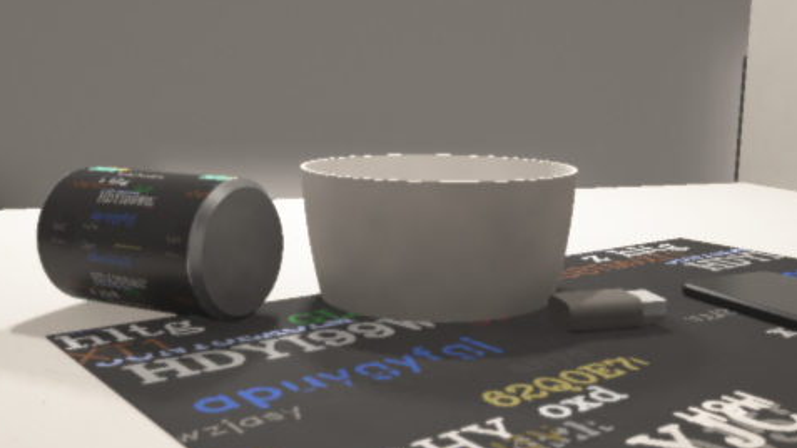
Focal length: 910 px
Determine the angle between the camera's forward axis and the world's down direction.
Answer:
roughly 81°
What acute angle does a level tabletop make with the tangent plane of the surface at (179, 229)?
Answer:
roughly 66°
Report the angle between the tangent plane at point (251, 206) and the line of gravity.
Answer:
roughly 0°
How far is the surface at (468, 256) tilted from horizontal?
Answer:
roughly 82°
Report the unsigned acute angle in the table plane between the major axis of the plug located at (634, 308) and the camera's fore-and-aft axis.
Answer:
roughly 76°
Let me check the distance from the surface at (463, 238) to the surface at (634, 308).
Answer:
roughly 0.09 m
